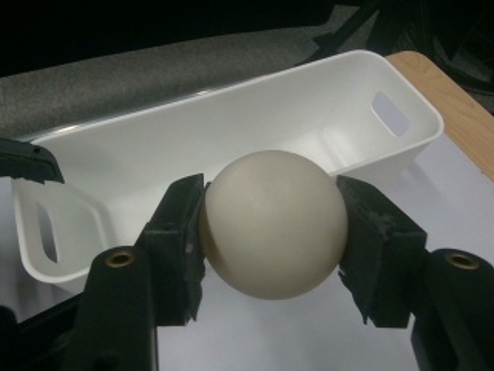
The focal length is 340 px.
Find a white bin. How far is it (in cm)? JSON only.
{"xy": [337, 112], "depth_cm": 32.1}
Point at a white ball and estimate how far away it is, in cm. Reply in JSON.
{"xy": [274, 217], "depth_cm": 8.0}
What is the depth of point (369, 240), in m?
0.076
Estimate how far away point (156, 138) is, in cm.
25.1
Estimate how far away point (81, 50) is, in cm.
114.6
